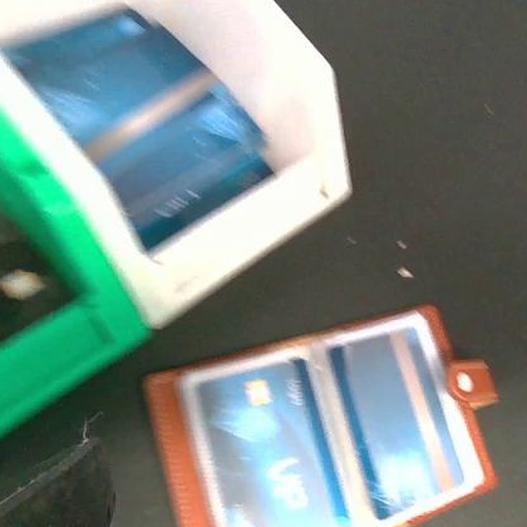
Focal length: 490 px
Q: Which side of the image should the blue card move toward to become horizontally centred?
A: Left
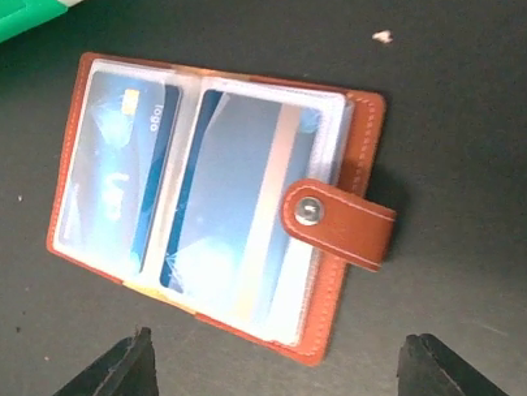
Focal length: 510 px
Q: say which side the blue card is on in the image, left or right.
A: Left
